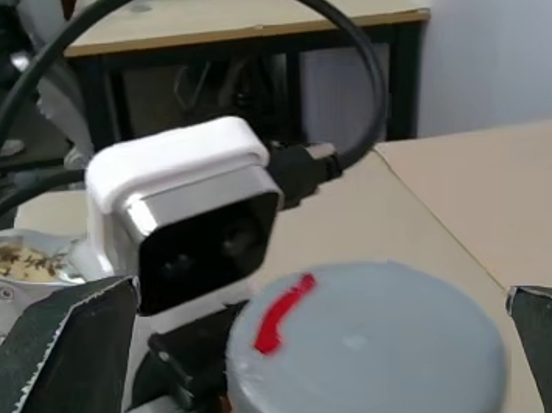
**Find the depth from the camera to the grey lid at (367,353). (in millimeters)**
Approximately 93 millimeters

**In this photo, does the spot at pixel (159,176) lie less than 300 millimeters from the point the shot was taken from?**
Yes

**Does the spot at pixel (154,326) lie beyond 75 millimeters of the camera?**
Yes

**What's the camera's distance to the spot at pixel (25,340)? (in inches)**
Approximately 2.8 inches

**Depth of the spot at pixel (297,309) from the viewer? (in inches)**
Approximately 3.9 inches

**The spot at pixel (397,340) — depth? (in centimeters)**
Approximately 9.5 centimeters

